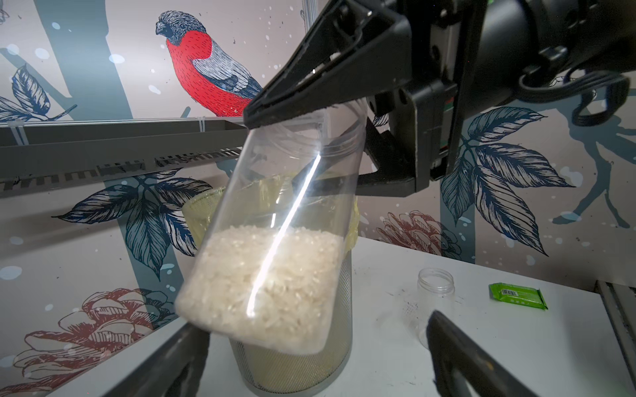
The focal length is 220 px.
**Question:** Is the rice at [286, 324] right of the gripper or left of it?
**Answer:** Left

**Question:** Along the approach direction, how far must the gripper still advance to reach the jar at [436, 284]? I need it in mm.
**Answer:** 192 millimetres

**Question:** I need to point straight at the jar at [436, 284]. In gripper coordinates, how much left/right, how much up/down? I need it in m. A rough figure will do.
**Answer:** Right by 0.19 metres, down by 0.19 metres

